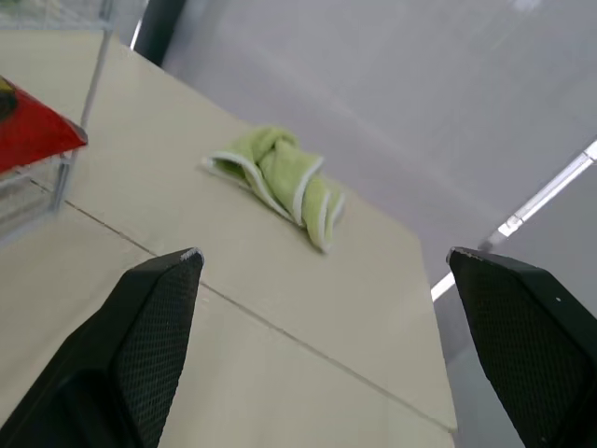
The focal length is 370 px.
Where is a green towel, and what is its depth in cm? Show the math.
Position in the image: (266, 162)
Edge pixels: (235, 141), (338, 215)
Apparent size = √((338 − 235)² + (215 − 141)²) = 127 px
Actual size ≈ 17.3 cm
Depth = focal length × actual size ÷ apparent size = 370 × 17.3 ÷ 127 = 50.4 cm
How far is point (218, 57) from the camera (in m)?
0.774
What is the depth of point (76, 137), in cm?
24.3
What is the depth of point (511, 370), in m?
0.073
